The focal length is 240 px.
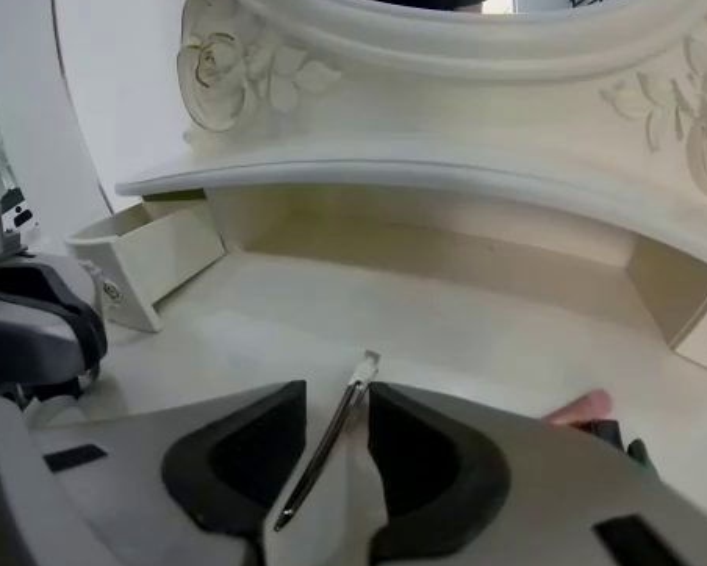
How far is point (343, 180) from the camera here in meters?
0.113

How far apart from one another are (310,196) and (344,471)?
24.8cm

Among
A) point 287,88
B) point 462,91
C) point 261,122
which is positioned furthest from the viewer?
point 261,122

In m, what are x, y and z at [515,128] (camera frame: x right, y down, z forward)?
(0.133, -0.121, 0.148)

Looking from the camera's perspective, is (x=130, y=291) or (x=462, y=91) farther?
(x=462, y=91)

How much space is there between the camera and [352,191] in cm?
23.3

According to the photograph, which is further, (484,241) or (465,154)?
(484,241)

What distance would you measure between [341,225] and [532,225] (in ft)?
0.610

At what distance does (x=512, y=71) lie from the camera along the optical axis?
0.115 m

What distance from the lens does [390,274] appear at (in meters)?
0.183

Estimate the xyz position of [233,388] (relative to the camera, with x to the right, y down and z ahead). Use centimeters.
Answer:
(-6.7, 6.1, 12.0)

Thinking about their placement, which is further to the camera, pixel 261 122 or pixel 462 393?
pixel 261 122

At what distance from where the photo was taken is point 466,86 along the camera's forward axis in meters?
0.139

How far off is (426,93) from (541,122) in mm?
97

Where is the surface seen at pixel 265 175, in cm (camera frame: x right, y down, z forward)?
(-5.1, -6.2, 12.4)

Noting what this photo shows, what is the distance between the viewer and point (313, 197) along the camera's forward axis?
0.832 ft

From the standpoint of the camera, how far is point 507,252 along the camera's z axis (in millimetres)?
190

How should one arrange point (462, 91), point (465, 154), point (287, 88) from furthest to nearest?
point (287, 88) → point (462, 91) → point (465, 154)

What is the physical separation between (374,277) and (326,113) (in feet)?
0.531

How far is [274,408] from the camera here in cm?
7.8

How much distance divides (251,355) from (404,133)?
21.1cm

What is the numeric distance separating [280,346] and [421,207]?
17.5 cm

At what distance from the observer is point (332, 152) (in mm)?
128
